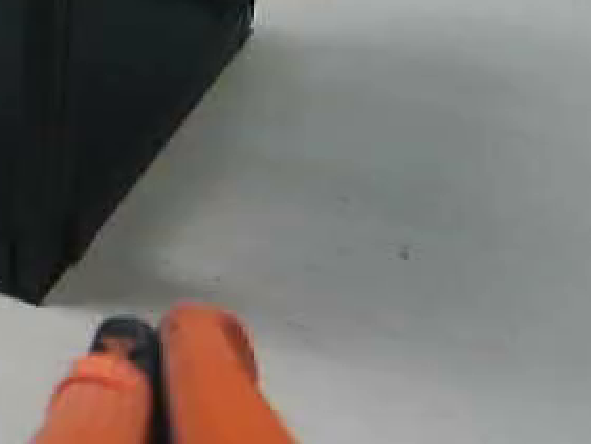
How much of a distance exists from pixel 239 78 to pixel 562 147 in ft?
0.511

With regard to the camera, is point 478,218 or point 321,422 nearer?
point 321,422

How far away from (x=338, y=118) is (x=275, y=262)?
0.364 ft

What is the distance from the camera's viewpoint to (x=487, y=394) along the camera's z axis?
14.93 inches

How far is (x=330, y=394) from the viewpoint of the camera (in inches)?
14.33

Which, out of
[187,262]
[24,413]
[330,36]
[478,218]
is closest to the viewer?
[24,413]

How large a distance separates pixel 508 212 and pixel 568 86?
0.125m

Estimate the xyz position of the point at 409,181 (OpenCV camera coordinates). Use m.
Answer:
(0.050, -0.018, 0.467)

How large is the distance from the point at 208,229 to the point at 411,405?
0.348ft

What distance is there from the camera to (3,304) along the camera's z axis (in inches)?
14.36

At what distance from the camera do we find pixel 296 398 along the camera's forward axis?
359 millimetres

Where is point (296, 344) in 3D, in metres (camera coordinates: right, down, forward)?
(0.000, 0.043, 0.379)

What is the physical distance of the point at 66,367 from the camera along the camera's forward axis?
1.147 feet

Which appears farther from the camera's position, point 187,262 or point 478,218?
point 478,218

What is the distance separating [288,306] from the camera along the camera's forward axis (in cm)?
39.3

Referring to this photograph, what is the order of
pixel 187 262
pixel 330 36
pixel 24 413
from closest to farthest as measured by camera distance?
pixel 24 413 < pixel 187 262 < pixel 330 36

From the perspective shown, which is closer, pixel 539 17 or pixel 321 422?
pixel 321 422

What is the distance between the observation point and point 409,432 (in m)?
0.359

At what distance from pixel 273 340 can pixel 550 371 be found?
0.099 metres

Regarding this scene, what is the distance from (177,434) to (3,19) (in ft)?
1.434

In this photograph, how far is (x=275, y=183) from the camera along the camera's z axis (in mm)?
448

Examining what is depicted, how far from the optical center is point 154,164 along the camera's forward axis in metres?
0.444

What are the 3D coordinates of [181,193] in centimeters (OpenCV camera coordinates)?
(-4.8, -1.2, 43.2)
